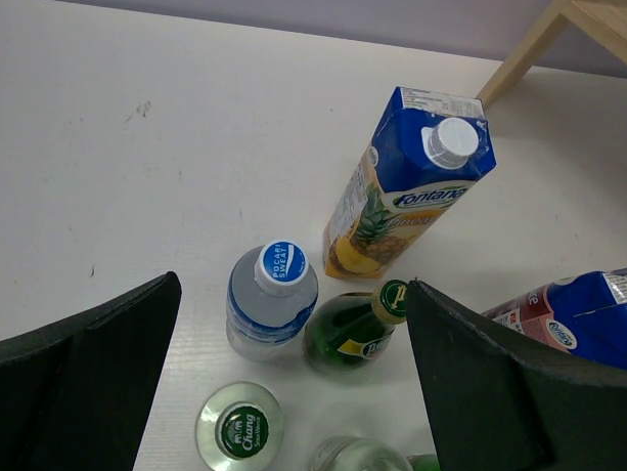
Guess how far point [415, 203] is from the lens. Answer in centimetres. 29.9 centimetres
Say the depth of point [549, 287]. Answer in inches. 11.6 inches
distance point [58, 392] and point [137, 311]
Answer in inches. 1.5 inches
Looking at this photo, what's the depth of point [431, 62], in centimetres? 64.0 centimetres
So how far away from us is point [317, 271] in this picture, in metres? 0.455 metres
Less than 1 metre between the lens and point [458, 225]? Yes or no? Yes
